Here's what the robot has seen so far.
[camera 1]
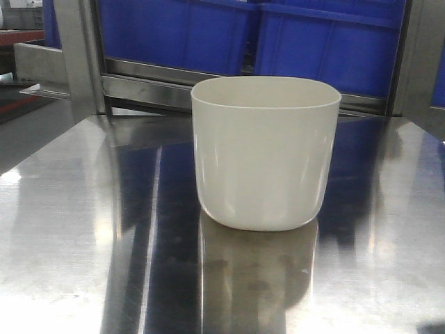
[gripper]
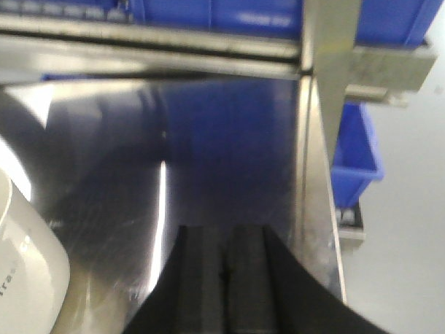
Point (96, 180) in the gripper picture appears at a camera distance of 39 cm.
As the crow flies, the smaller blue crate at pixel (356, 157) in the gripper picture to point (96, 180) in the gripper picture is 86 cm.
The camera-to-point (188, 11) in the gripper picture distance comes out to 52 cm.
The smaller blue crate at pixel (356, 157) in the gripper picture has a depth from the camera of 106 cm.
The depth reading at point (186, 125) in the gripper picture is 44 cm.
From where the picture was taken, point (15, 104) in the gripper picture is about 49 cm away.
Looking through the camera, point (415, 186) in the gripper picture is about 108 cm away.
